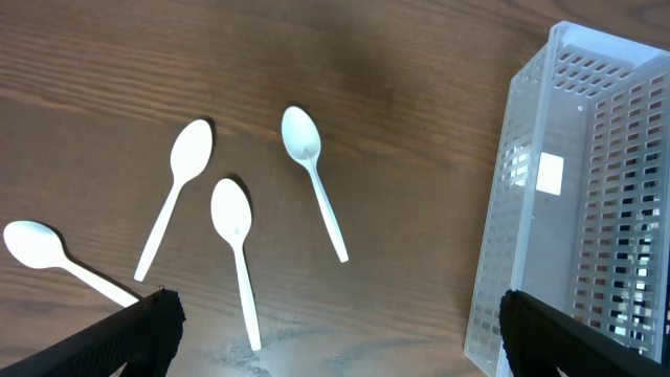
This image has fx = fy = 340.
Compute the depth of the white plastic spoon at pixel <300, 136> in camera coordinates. 0.358 m
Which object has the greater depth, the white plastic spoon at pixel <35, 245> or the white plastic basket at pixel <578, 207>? The white plastic basket
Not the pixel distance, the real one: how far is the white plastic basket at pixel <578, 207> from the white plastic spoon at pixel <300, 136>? 0.321 m
